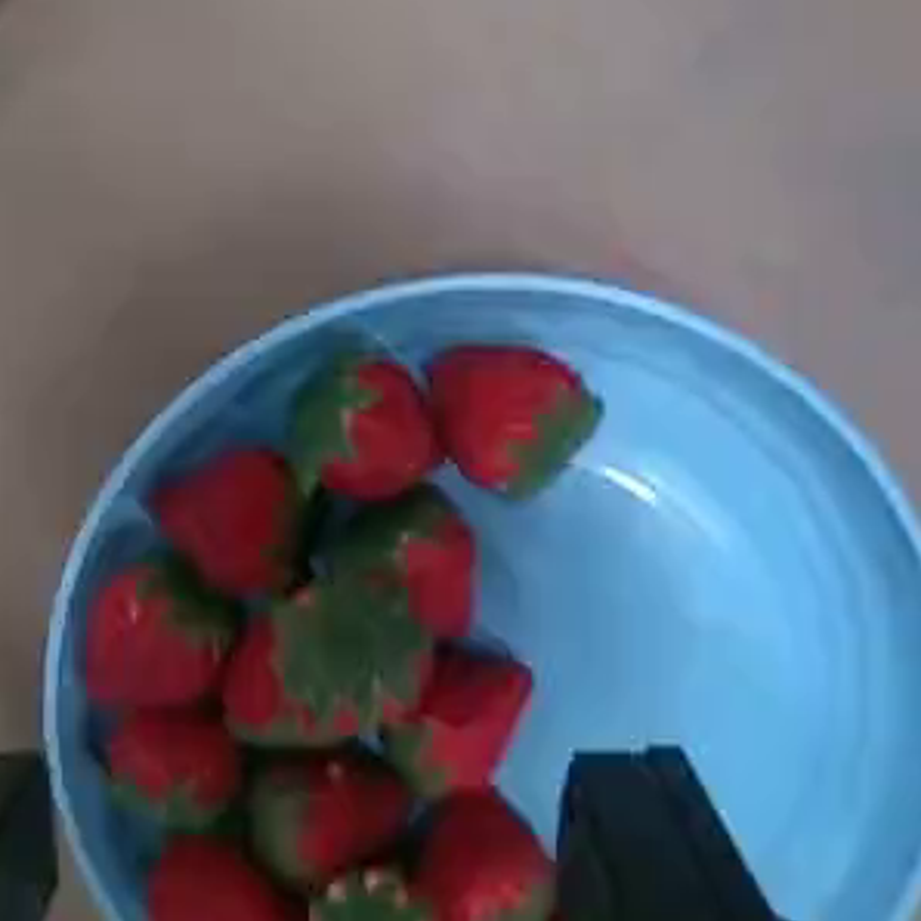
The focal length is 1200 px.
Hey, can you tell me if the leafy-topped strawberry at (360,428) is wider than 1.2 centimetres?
yes
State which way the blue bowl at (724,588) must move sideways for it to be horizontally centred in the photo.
left
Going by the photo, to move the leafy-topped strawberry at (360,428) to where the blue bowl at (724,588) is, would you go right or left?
right
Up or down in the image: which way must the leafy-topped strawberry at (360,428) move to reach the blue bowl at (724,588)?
down
